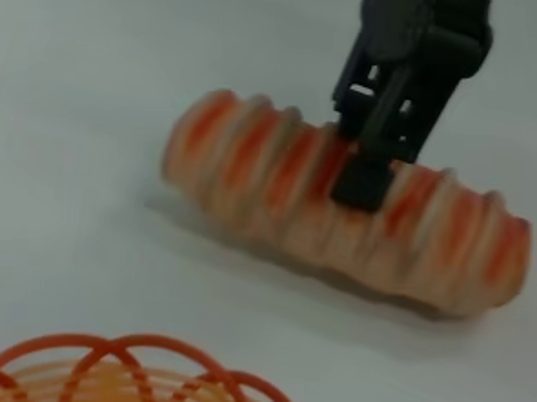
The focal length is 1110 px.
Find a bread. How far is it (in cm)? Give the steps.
Position in the image: (445, 246)
Endpoints: (172, 135), (525, 276)
Apparent span = sqrt((525 - 172)^2 + (276 - 135)^2) = 380 px
Physical span: about 13.4 cm
Depth = focal length * physical span / apparent span = 1110 * 13.4 / 380 = 39.1 cm
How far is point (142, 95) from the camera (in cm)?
51.3
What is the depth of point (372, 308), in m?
0.408
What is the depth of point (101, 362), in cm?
31.0
